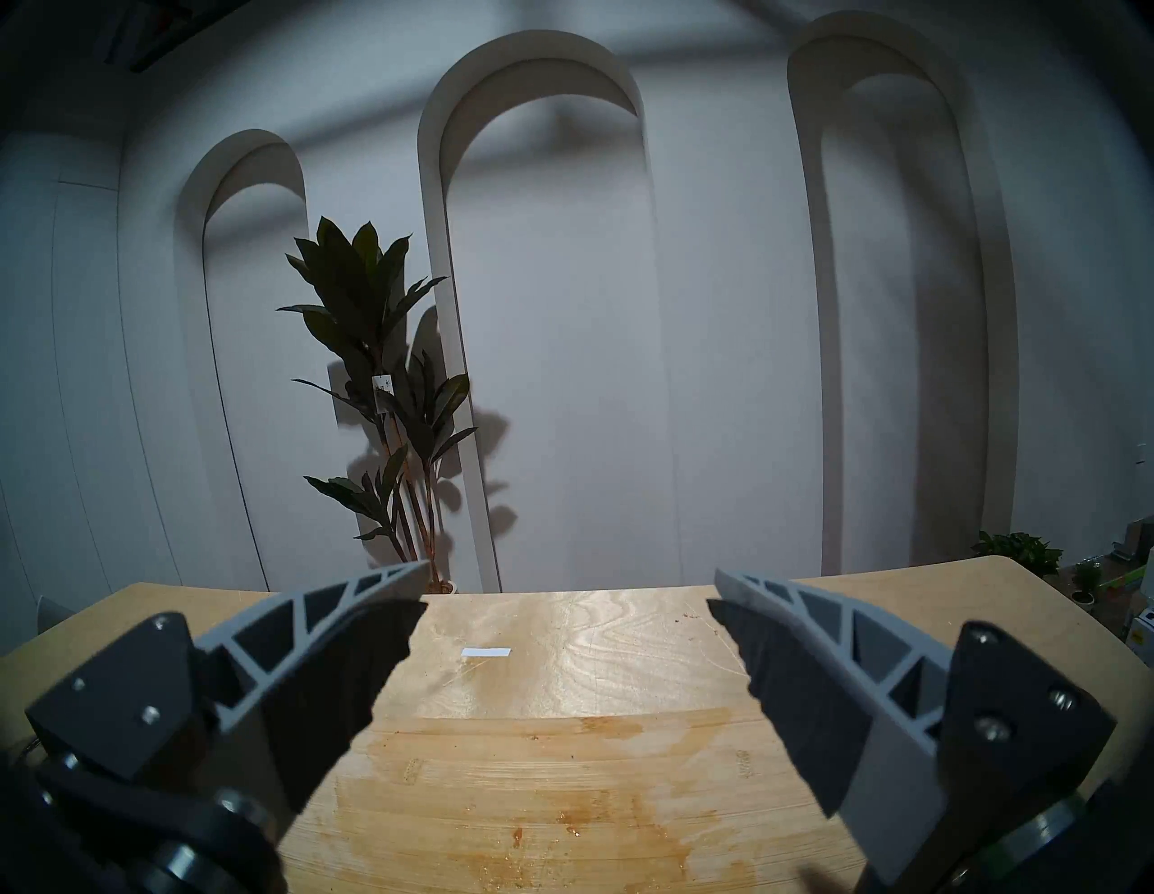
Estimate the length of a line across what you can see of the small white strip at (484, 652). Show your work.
Real span ~ 4.4 cm
Edge pixels: (461, 652), (510, 652)
Span in pixels = 510 - 461 = 49 px
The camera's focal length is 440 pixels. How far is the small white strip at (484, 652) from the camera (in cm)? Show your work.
Depth = focal length * real span / span in pixels = 440 * 4.4 / 49 = 39.5 cm
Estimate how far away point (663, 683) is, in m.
0.31
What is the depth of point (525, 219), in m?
1.62
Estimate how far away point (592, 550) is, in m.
1.83
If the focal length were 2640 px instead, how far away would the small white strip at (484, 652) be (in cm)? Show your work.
Depth = focal length * real span / span in pixels = 2640 * 4.4 / 49 = 237.1 cm
